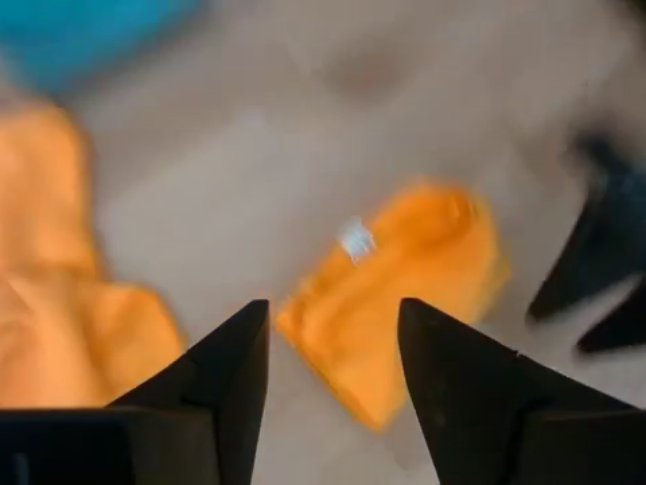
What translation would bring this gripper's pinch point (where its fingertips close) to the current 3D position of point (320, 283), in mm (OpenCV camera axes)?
(-4, 7, 185)

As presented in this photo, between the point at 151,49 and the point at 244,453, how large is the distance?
320 mm

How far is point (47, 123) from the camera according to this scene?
270mm

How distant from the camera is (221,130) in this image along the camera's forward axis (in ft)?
1.05

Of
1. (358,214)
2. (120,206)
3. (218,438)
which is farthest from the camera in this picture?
(358,214)

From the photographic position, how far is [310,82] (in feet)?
1.12

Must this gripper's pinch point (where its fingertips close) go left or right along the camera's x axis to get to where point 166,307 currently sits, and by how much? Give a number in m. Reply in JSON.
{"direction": "left", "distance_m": 0.110}

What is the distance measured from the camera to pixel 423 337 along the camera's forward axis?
8.8cm

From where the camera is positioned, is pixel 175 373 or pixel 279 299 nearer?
pixel 175 373

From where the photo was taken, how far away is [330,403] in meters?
0.31

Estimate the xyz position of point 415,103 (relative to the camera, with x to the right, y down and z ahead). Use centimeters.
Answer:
(7.4, -11.3, 36.0)

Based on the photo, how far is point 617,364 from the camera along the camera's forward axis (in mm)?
364

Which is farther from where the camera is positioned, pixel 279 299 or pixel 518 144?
pixel 518 144

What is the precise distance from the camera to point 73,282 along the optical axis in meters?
0.27

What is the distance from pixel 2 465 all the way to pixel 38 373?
265 mm

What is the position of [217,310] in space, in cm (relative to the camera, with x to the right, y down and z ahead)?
(-7.4, 4.8, 30.0)

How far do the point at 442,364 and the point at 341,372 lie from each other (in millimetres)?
215

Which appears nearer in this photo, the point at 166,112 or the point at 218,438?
the point at 218,438

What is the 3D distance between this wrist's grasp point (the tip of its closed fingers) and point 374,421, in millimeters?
204

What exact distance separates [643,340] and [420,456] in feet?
0.53

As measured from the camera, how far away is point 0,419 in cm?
3.3

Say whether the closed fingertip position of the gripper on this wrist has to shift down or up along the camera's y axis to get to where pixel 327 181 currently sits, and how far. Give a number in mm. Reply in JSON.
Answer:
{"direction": "up", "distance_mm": 67}

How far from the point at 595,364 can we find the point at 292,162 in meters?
0.29

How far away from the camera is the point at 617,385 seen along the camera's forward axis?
1.184ft

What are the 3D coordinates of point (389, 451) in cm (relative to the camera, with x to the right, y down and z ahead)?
(4.7, 14.9, 31.2)

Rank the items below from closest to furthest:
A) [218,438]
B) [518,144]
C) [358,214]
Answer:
[218,438] → [358,214] → [518,144]

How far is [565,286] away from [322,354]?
0.490 ft
